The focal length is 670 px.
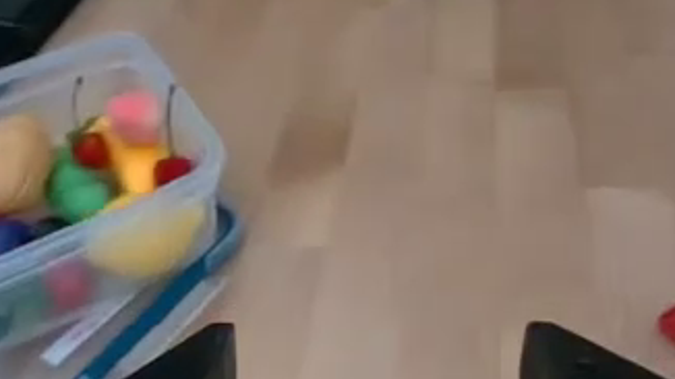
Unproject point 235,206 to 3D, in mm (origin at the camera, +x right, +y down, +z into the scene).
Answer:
(-61, 10, 399)

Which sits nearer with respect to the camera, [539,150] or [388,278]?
[388,278]

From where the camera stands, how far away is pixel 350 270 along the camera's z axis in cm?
35.2

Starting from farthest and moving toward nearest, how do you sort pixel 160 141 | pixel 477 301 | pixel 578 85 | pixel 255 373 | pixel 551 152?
pixel 578 85 → pixel 551 152 → pixel 160 141 → pixel 477 301 → pixel 255 373

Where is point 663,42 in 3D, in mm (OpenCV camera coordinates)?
(229, -102, 489)

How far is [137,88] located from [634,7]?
0.38 m

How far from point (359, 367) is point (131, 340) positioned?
0.364ft

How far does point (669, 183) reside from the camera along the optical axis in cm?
38.1

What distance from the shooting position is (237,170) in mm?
423

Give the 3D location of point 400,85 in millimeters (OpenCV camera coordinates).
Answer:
(44, -72, 480)

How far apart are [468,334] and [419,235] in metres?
0.07

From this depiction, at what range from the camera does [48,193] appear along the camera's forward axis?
362 millimetres

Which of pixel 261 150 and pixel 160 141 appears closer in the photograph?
pixel 160 141

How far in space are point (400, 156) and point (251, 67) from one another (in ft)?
0.52

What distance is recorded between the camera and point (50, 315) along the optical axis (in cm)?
31.5

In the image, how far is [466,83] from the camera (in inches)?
18.68

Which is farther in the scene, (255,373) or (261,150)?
(261,150)

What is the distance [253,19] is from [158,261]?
30.6 centimetres

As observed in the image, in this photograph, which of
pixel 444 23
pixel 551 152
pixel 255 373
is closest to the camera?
pixel 255 373

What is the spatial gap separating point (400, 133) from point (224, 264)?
0.485 ft

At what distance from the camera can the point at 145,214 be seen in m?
0.30

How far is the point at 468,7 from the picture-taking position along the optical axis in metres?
0.56

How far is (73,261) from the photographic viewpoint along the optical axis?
11.88 inches
